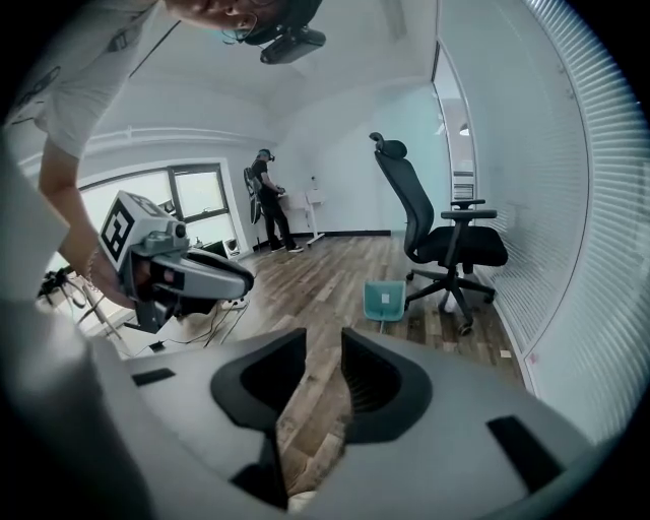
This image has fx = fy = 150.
Answer this for the image: point (278, 207) closer to the camera than the black office chair seen at (447, 238)?
Answer:
no
Is the gap between the camera and the wooden floor seen at (314, 273) smaller than 70 cm?
Answer:
no
Tell me how far it is between the wooden floor seen at (314, 273) and the black office chair seen at (447, 238).
Answer:
about 125 cm
How far apart are point (355, 188) and point (345, 214) in real space, point to point?
Answer:
about 49 cm
depth from camera for point (267, 253)
Answer:
about 263 cm
Given point (409, 287) and point (355, 188), return the one closer to the camera.
Answer:
point (409, 287)
